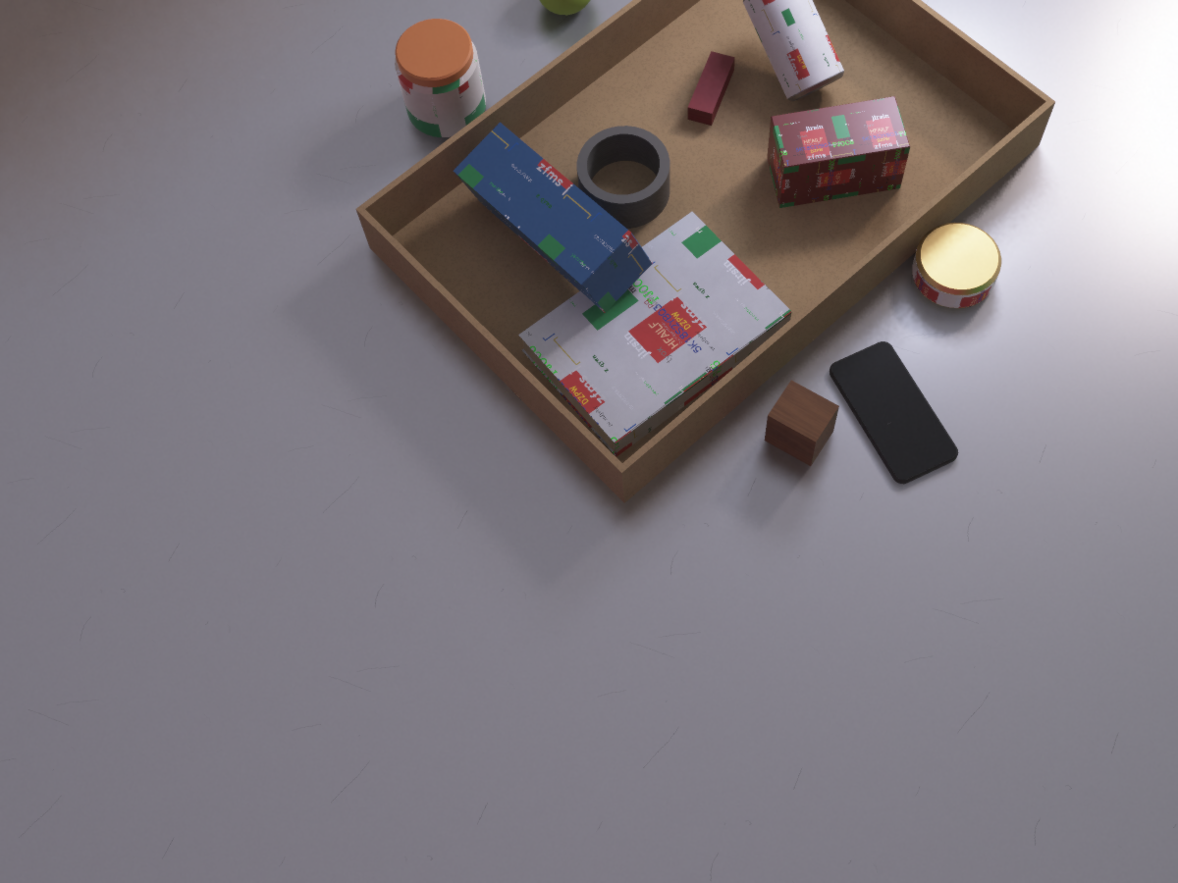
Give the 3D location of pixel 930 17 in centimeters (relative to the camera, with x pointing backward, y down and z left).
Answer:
(-155.5, -45.0, -36.1)

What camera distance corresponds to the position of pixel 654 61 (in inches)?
64.38

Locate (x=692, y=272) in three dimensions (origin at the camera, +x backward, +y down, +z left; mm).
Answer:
(-1482, -171, -105)

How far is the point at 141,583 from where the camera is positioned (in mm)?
1416

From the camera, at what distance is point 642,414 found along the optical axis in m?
1.420

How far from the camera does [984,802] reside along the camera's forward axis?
1.288 meters

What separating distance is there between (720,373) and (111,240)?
672 millimetres

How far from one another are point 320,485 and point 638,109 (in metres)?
0.542

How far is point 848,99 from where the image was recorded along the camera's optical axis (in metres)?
1.599

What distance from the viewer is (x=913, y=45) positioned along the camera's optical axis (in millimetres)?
1611

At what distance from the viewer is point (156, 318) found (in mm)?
1537

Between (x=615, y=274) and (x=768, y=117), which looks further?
(x=768, y=117)

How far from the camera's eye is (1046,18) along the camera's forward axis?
1634 millimetres

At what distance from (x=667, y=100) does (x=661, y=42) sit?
0.262ft

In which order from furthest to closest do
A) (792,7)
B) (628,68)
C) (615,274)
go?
(628,68) > (792,7) > (615,274)

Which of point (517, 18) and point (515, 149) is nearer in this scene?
point (515, 149)

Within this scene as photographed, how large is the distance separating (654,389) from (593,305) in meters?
0.112
